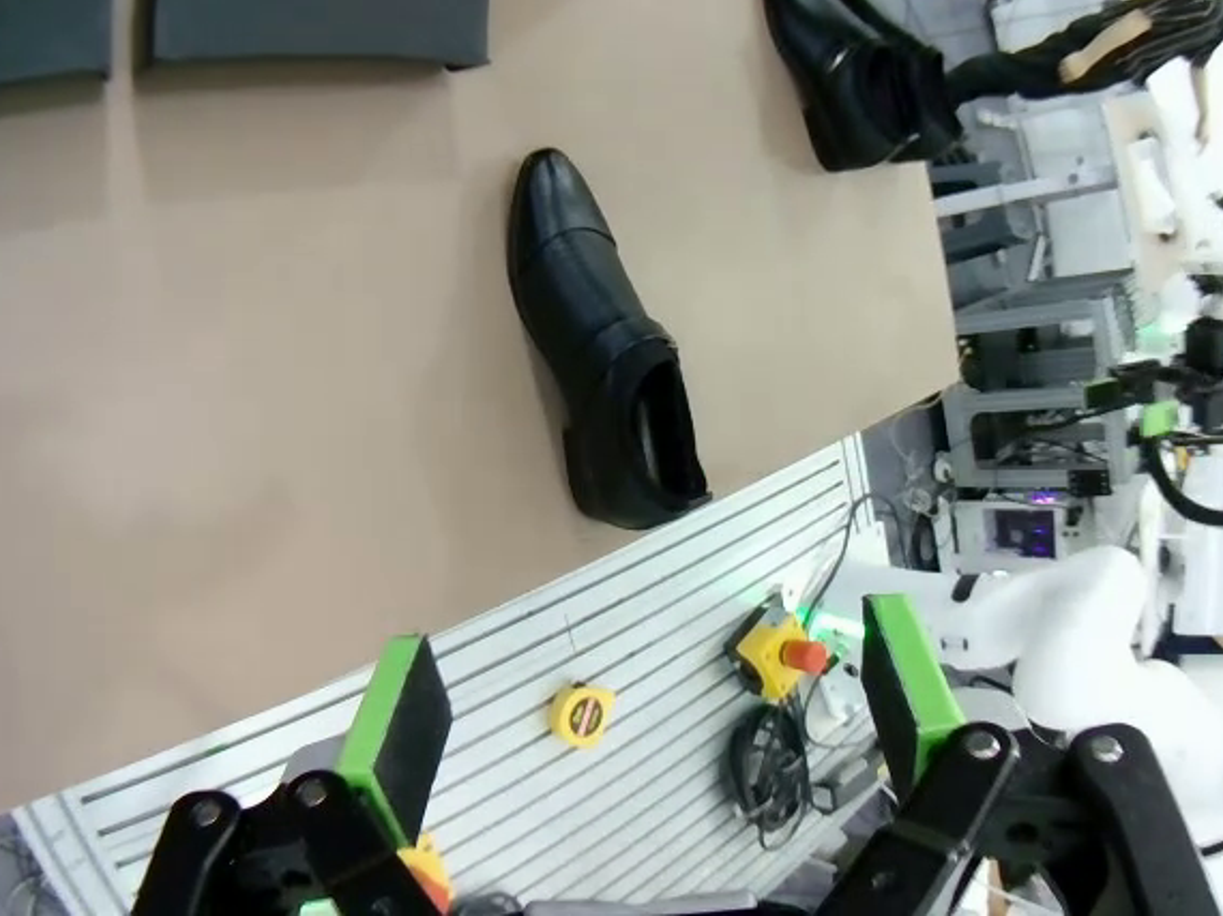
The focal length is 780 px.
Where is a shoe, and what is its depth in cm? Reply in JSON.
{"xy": [634, 475], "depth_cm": 49.9}
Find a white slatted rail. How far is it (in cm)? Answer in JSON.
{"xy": [535, 818], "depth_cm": 69.4}
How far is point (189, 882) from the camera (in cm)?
8.0
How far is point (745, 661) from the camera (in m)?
0.84
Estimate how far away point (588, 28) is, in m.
0.59
